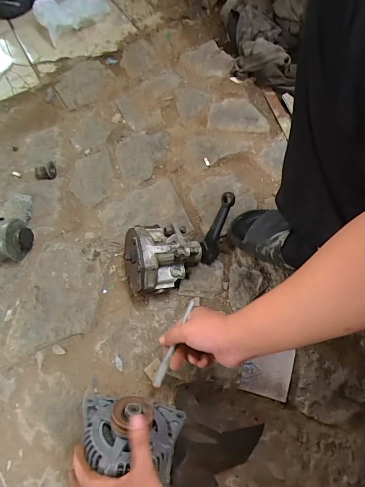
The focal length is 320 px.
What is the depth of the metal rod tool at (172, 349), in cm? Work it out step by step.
Edges: (192, 299), (155, 387)
Real size across the view: about 14.8 cm
Size in pixels = sqrt((192 - 155)^2 + (387 - 299)^2) = 95 px
Distance = focal length * real size / size in pixels = 320 * 14.8 / 95 = 49.9 cm
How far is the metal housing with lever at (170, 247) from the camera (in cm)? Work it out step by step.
Edges: (124, 243), (235, 202)
Real size across the view: about 24.8 cm
Size in pixels = sqrt((235 - 124)^2 + (243 - 202)^2) = 118 px
Distance = focal length * real size / size in pixels = 320 * 24.8 / 118 = 67.3 cm
